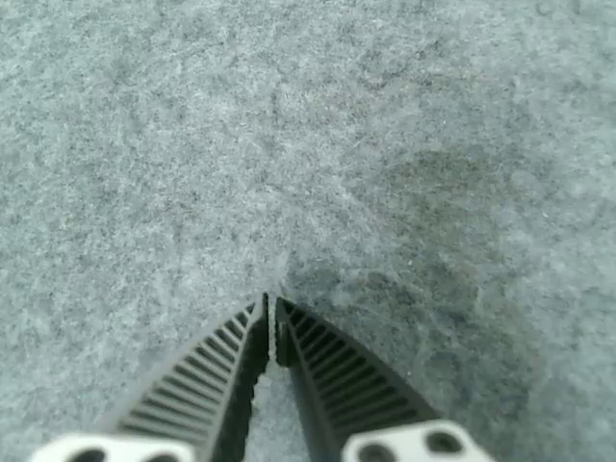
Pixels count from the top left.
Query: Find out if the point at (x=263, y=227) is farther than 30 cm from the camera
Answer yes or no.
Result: no
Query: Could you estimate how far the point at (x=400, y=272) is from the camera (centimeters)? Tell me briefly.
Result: Looks like 14.5 cm.
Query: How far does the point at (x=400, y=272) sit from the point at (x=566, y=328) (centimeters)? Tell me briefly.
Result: About 5.3 cm apart.
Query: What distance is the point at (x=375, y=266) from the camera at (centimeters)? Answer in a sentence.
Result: I'd estimate 14.7 cm.
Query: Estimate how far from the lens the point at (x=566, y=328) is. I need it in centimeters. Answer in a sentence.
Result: That's 13.6 cm.
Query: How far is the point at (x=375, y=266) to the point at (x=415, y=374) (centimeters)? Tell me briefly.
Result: Close to 3.6 cm.
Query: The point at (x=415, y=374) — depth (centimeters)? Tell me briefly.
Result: Depth: 13.7 cm.
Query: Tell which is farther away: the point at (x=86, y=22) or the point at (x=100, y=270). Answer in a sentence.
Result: That's the point at (x=86, y=22).
